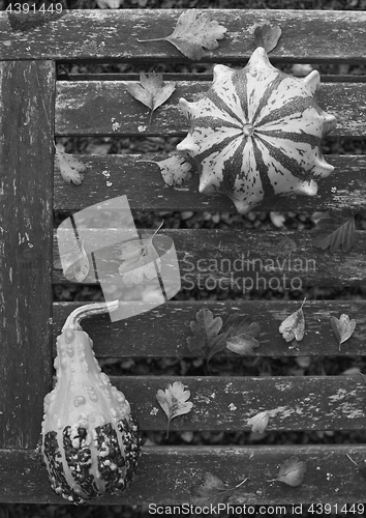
**Estimate the physical length of the pear-shaped gourd located at (86, 422) from the picture. In cm, please. Leave out the unit.**
15.0

**the depth at the pear-shaped gourd located at (86, 422) (cm)? Leave out the unit.**
68.0

**open gripper how much for the gourd stem located at (87, 313) (cm)? Leave out the unit.**
1.0

**The gourd stem located at (87, 313) — real length (cm)? Leave out the unit.**
5.4

**Is the pear-shaped gourd located at (86, 422)'s width under 3.8 centimetres? (yes/no)**
No.

**How far away from the viewer does the gourd stem located at (87, 313) sit (cm)? Leave out the unit.**
72.5

